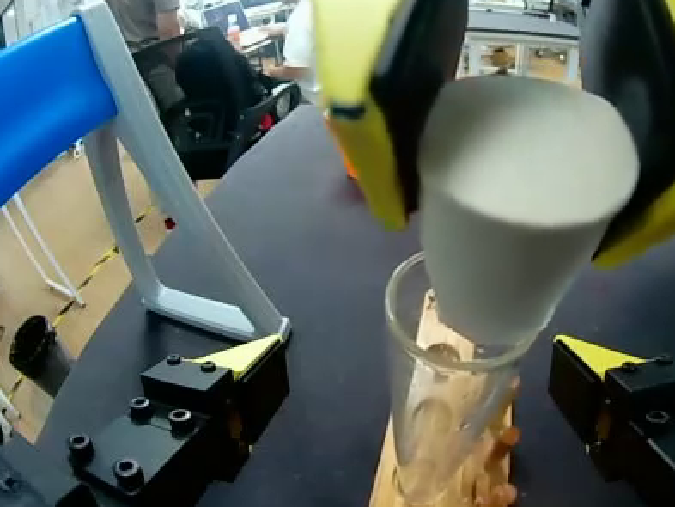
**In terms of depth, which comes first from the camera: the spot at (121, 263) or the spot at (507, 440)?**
The spot at (507, 440).

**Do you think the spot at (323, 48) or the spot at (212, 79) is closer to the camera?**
The spot at (323, 48).

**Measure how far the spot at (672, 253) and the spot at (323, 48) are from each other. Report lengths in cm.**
Roughly 41.4 cm.

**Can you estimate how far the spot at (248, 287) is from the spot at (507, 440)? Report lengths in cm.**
Roughly 19.5 cm.

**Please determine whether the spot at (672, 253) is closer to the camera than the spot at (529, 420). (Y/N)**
N.

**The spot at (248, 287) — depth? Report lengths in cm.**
Roughly 26.1 cm.

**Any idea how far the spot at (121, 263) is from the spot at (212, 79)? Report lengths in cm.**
Roughly 114.7 cm.

